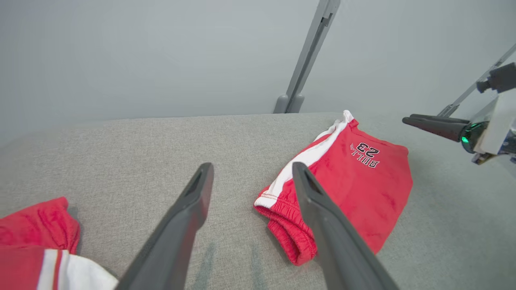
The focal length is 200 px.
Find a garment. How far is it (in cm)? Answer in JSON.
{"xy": [357, 164], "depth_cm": 32.6}
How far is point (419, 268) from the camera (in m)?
0.242
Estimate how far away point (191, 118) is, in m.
0.376
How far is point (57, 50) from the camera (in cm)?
40.2
